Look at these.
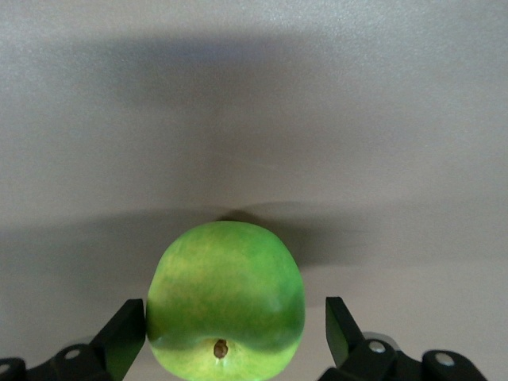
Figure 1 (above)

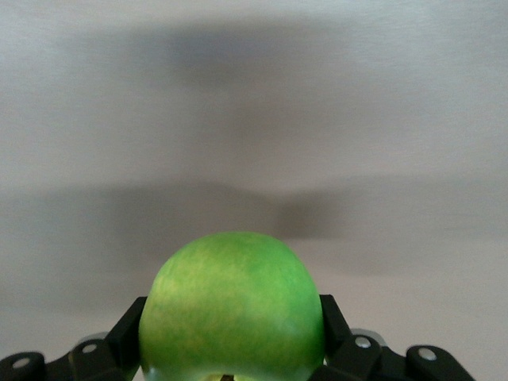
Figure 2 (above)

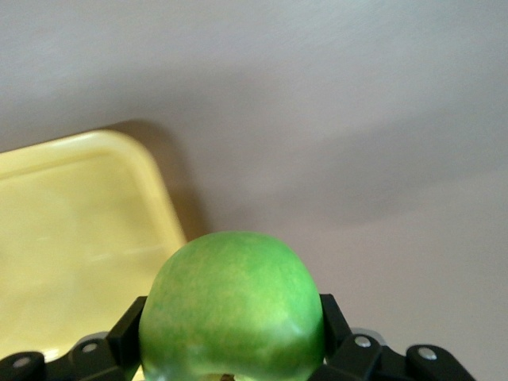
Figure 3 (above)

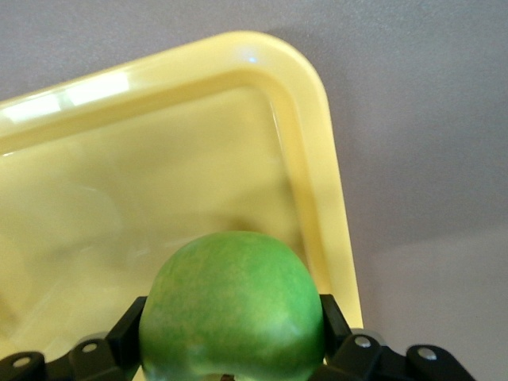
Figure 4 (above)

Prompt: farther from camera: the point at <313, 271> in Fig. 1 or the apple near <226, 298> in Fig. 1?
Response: the point at <313, 271> in Fig. 1

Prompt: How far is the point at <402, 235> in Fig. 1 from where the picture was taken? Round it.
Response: 18 centimeters

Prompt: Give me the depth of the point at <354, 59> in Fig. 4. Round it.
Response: 15 centimeters

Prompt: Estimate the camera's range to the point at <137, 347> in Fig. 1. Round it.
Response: 14 centimeters

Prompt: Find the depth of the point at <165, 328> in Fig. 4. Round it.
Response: 11 centimeters

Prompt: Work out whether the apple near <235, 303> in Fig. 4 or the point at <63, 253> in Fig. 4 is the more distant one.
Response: the point at <63, 253> in Fig. 4

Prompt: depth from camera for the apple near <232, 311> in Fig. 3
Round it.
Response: 11 centimeters

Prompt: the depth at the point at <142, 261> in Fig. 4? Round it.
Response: 20 centimeters

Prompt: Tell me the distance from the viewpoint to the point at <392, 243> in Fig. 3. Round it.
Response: 29 centimeters

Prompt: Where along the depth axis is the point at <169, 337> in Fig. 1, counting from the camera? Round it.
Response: 13 centimeters

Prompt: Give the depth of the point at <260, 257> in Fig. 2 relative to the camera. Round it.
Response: 12 centimeters

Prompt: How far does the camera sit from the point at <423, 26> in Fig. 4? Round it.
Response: 14 centimeters

